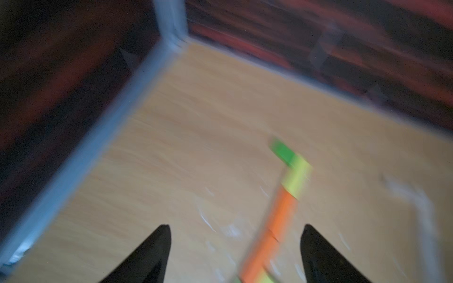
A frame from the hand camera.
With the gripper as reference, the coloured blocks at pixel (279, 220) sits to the right.
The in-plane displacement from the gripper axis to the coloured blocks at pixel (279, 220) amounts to 9.9 centimeters to the right and 19.4 centimeters down.
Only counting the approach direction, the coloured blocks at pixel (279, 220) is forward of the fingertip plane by 16.4 centimeters.
